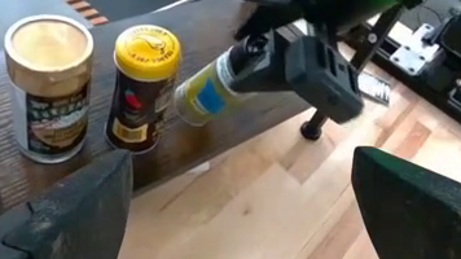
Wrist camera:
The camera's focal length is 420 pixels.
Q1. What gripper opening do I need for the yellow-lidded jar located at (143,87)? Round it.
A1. 2in

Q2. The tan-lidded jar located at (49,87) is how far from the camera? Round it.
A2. 11in

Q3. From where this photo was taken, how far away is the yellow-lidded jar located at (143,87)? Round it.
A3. 12in

